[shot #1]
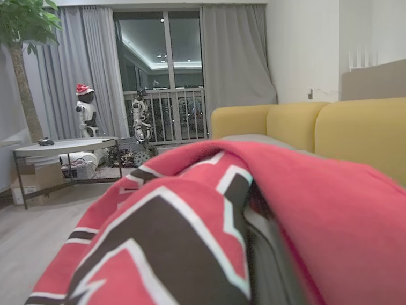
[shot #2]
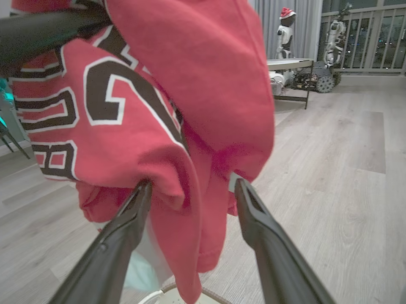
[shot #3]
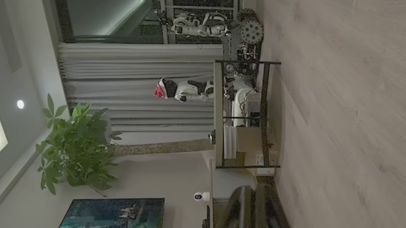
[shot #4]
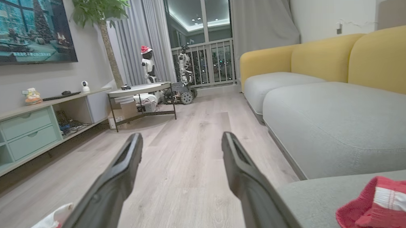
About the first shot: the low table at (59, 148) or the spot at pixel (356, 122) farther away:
the low table at (59, 148)
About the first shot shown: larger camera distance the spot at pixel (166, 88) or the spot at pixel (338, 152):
the spot at pixel (166, 88)
